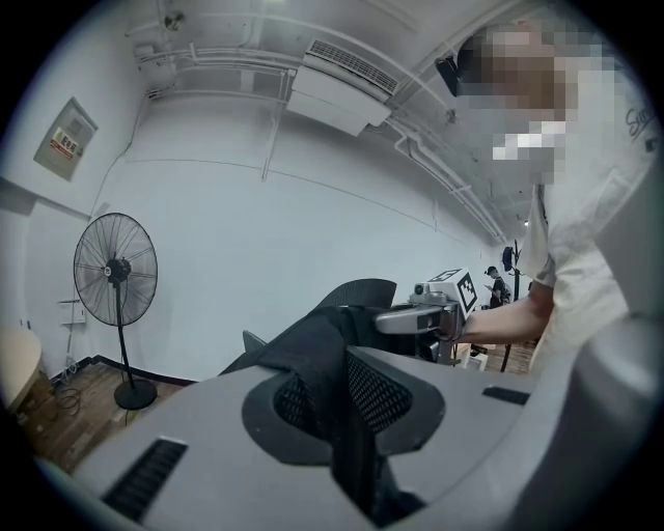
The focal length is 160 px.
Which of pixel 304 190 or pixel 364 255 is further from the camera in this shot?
pixel 364 255

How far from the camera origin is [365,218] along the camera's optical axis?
177.2 cm

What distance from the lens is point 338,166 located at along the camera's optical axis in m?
1.655

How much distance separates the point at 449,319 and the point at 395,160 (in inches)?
105.65

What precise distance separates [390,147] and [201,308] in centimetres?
316.0

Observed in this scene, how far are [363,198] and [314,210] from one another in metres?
0.653

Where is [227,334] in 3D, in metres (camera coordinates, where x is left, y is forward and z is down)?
(0.922, 1.145, 0.584)

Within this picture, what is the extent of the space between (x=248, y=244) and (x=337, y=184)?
1143 mm

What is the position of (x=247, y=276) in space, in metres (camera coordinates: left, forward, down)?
(0.744, 1.243, 0.078)

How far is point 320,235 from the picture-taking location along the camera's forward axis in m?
1.534

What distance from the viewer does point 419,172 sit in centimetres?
231.0

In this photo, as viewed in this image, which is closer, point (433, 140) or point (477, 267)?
point (433, 140)

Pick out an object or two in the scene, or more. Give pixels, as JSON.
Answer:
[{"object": "bag", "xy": [312, 348]}]

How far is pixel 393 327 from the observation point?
7.22 inches

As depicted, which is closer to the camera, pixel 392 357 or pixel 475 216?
pixel 392 357

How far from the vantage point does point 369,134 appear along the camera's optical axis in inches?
73.99

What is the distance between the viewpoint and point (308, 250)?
4.859ft

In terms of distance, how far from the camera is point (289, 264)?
4.601ft
